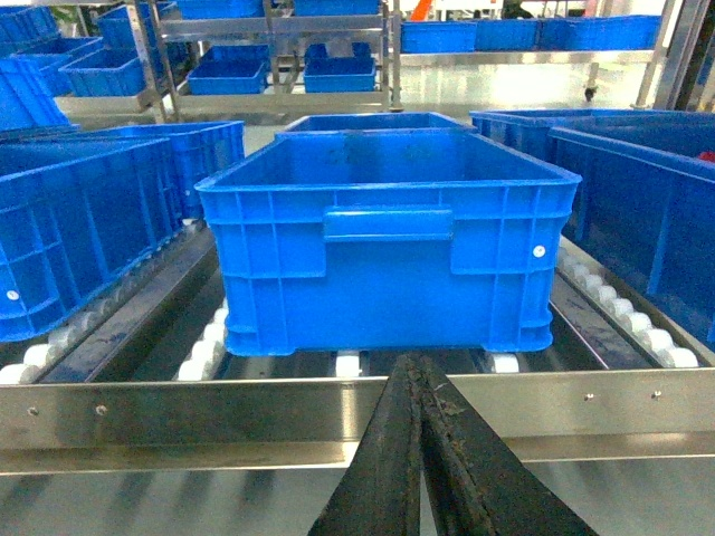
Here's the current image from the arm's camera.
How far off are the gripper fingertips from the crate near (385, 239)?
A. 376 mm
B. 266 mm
B. 266 mm

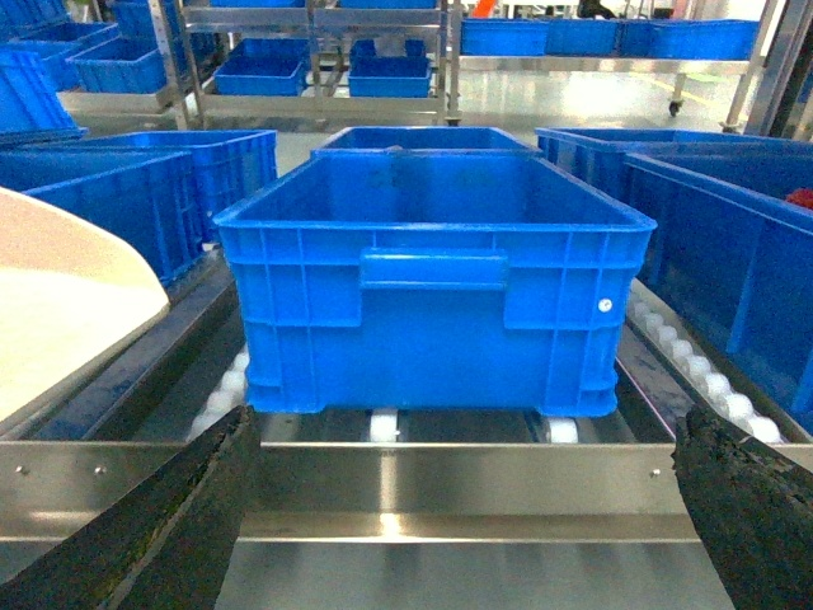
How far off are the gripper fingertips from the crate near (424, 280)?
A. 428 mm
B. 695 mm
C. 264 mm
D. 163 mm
C. 264 mm

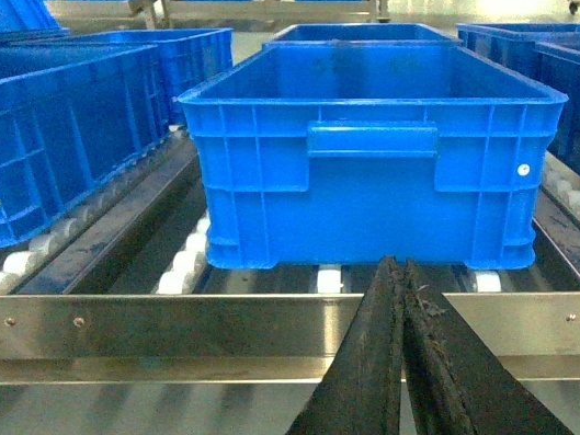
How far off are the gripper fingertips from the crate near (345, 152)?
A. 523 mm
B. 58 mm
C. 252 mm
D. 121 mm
C. 252 mm

